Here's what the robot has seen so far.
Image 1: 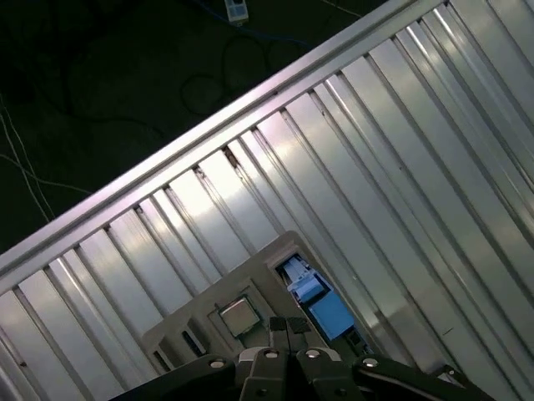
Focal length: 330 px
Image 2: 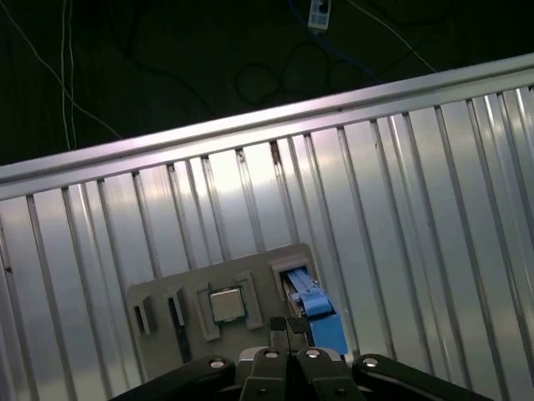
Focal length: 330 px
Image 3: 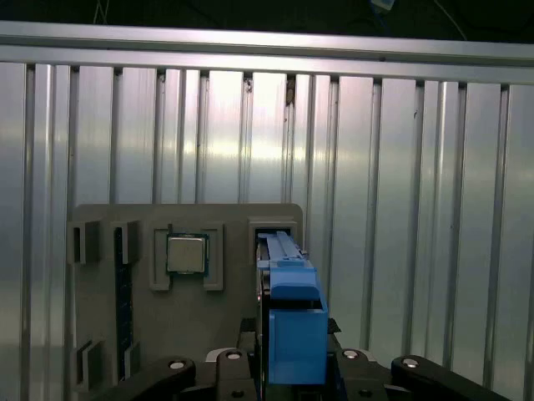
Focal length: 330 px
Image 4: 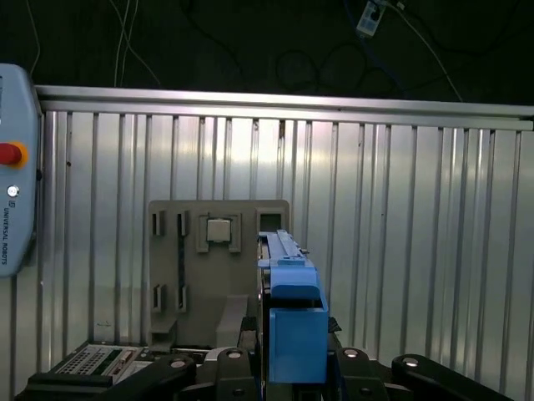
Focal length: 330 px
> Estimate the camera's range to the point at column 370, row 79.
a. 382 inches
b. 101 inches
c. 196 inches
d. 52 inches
d
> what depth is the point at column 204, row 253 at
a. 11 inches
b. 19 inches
b
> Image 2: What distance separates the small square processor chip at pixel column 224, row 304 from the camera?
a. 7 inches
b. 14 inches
b
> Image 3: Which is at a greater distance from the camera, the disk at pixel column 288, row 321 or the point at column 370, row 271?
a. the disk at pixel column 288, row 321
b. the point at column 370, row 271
b
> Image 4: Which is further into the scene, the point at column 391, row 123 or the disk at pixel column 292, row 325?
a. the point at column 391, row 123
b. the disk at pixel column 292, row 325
a
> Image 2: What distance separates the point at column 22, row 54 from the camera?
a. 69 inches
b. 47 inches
b
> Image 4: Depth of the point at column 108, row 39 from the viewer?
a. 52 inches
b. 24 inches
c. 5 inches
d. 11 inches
a
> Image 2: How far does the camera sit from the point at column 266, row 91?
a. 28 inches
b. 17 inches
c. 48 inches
c
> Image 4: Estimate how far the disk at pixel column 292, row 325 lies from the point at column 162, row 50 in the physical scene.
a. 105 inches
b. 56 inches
b
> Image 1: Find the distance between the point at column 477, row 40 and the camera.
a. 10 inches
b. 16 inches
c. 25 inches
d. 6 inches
b
